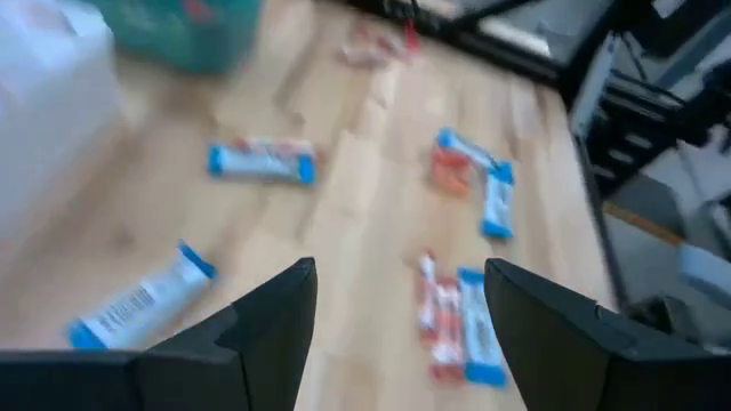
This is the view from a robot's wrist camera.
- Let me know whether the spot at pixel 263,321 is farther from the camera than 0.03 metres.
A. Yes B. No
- A
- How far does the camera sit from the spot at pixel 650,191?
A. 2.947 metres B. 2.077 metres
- B
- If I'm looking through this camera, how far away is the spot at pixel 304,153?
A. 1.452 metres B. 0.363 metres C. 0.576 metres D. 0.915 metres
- B
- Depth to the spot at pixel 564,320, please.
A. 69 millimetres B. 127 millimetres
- A
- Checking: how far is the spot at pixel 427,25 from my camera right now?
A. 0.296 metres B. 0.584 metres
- B
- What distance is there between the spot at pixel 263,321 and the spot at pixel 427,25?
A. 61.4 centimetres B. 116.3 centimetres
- A
